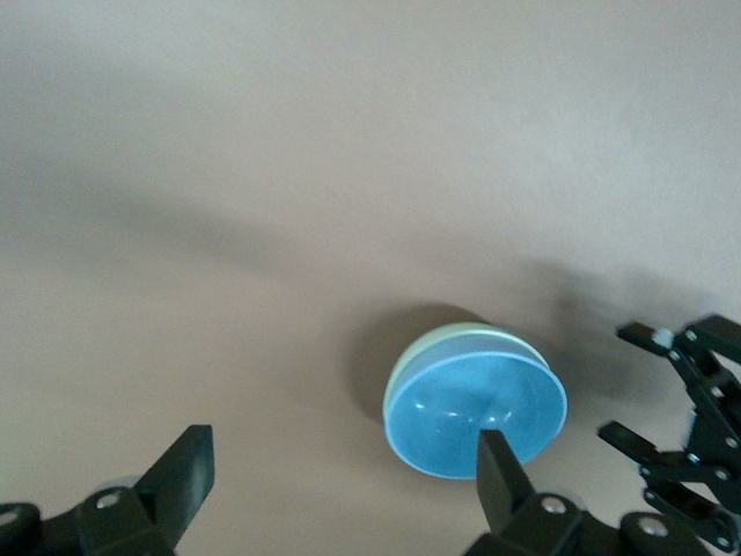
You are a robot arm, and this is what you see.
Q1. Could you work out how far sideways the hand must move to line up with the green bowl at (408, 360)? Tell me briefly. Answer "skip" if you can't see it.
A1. Looks like 1.4 inches to the right.

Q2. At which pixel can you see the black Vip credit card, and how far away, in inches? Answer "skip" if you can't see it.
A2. skip

